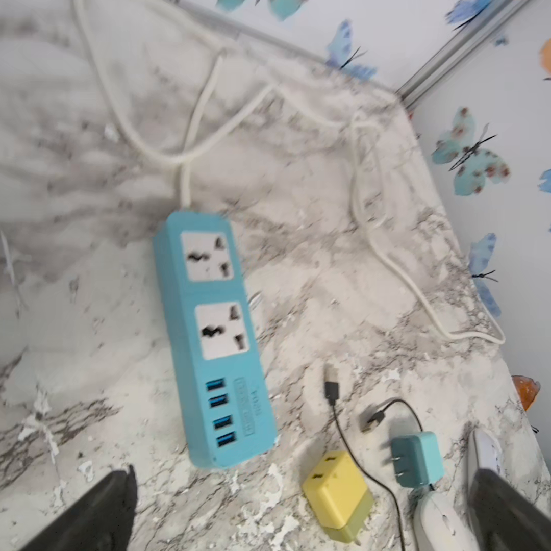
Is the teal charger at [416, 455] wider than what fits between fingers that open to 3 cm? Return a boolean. True
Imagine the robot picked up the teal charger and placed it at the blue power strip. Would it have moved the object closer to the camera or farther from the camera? Closer
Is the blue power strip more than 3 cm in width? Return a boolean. True
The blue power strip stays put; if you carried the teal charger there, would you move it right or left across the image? Left
